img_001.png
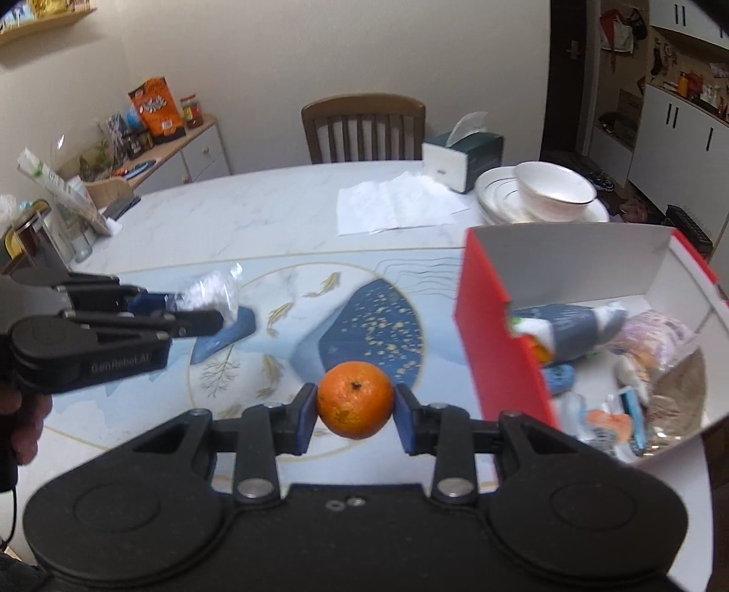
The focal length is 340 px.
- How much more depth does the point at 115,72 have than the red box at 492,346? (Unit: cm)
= 59.8
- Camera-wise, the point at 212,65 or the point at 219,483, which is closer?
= point at 219,483
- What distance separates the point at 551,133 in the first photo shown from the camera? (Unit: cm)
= 236.3
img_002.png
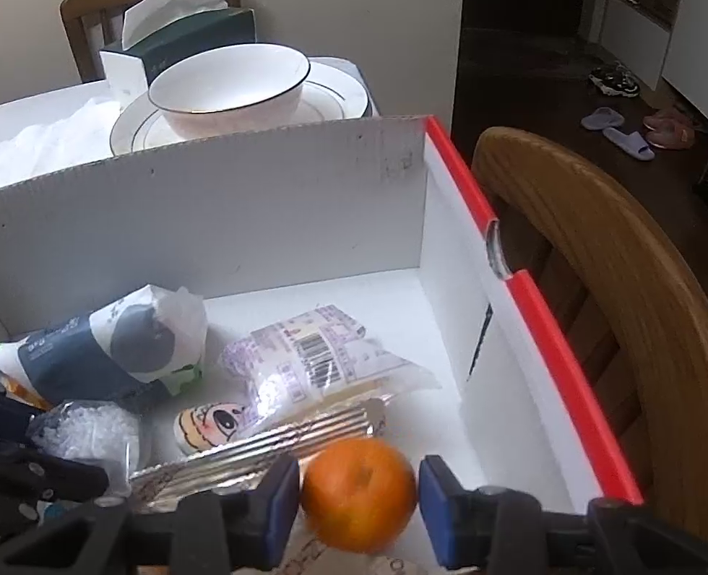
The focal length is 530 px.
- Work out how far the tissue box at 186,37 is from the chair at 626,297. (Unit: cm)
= 45.9
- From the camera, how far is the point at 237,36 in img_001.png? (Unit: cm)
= 87.8
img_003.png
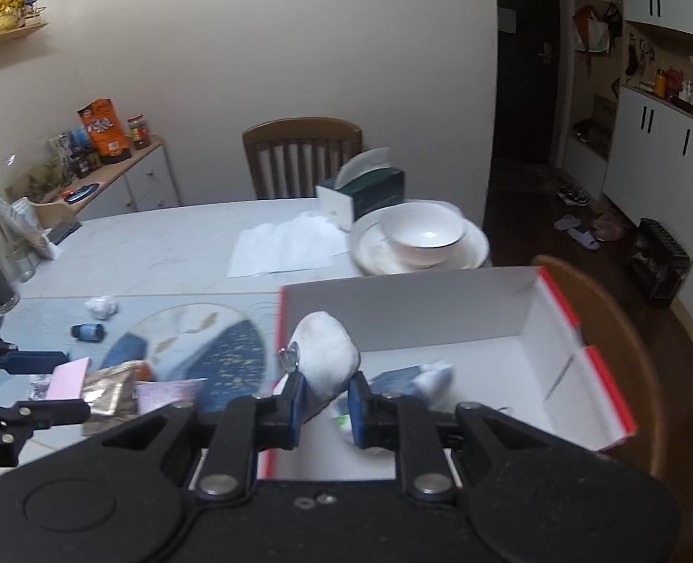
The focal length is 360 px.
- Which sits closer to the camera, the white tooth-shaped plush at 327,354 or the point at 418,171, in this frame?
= white tooth-shaped plush at 327,354
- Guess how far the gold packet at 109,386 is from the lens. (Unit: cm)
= 34.2
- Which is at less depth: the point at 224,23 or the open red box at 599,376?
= open red box at 599,376
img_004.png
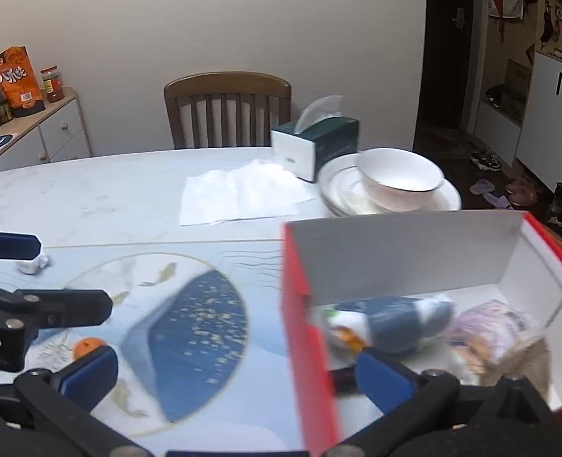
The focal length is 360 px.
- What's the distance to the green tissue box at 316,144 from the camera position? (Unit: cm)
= 56.3
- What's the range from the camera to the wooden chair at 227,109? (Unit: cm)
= 129.6
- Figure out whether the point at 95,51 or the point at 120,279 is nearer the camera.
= point at 120,279
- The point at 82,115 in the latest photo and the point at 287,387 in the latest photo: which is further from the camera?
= point at 82,115 in the latest photo
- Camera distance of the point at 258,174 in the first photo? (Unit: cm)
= 66.4
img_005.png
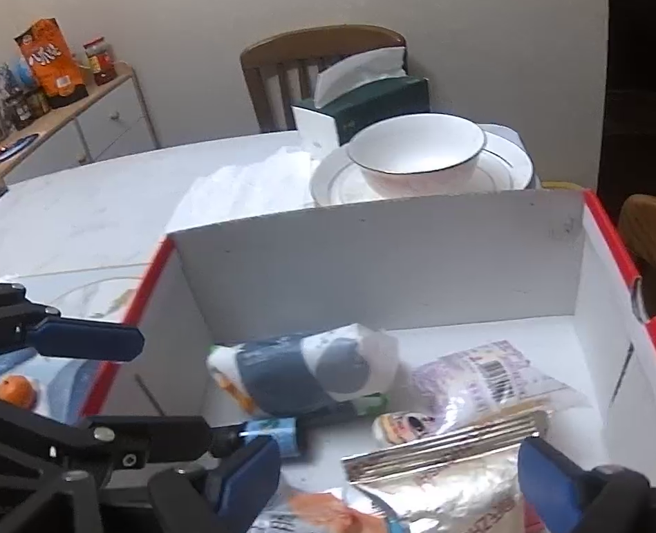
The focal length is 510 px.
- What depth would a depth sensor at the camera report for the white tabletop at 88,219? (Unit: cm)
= 67.1
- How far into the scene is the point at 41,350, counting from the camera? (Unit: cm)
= 20.5
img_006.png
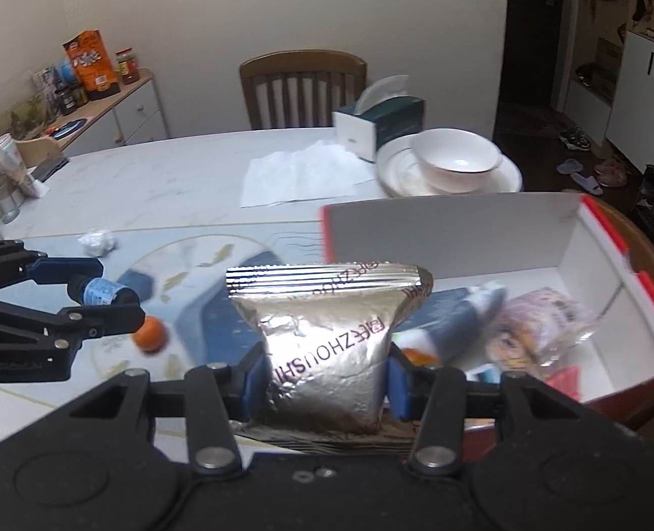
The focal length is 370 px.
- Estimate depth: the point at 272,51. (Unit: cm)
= 115.9
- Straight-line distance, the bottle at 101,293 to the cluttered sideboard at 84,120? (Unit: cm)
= 101.8
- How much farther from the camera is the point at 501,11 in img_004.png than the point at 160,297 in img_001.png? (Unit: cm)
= 189.1
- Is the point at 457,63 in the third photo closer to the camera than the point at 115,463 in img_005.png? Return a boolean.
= False
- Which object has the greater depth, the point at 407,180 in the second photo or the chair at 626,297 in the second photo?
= chair at 626,297 in the second photo
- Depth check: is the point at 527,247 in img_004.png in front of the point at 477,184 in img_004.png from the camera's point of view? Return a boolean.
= True
